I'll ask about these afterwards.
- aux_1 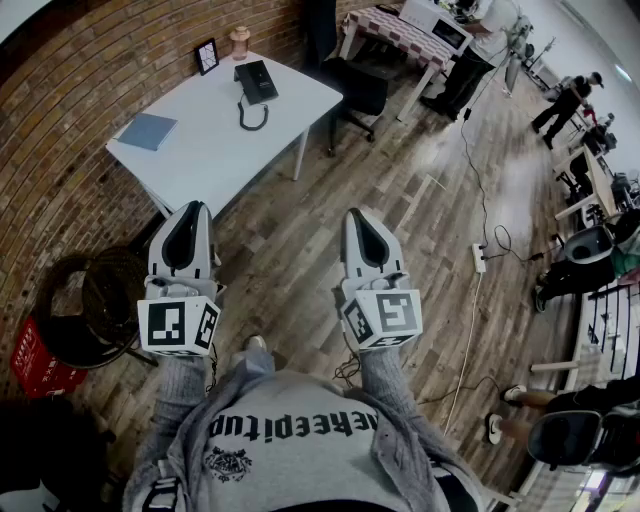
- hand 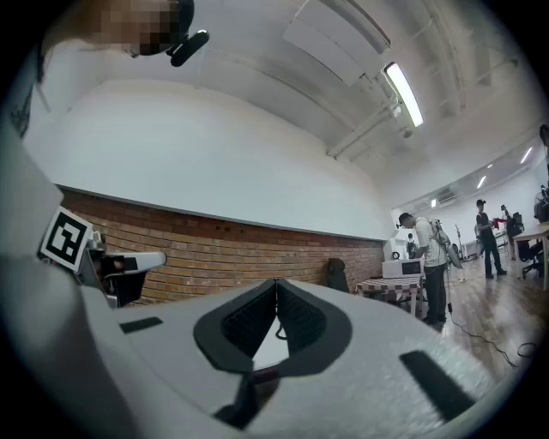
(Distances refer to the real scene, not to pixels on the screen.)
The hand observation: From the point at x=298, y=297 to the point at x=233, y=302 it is 4.2 centimetres.
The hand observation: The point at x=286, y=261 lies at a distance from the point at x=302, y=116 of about 201.3 centimetres.
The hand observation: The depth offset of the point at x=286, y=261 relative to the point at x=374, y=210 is -109.0 centimetres.
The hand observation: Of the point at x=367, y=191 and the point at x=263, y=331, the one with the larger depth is the point at x=367, y=191.
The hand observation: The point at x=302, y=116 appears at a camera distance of 164.4 centimetres.
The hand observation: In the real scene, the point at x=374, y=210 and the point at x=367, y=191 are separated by 41.5 centimetres, point to point.
